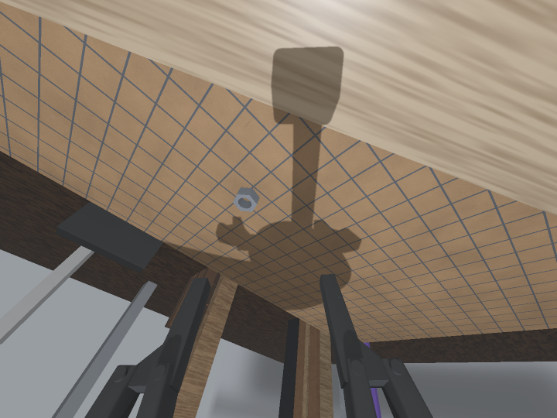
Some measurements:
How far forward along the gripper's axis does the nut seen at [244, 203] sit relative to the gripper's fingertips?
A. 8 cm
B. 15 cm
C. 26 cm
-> A. 8 cm
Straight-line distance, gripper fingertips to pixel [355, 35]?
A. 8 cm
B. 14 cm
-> B. 14 cm
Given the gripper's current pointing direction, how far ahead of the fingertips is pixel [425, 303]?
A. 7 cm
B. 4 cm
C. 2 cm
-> A. 7 cm
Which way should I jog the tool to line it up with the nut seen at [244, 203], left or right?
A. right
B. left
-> B. left
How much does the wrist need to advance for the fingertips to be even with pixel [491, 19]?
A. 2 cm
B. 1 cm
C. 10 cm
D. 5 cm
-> D. 5 cm
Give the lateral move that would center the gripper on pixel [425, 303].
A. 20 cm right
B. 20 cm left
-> A. 20 cm right
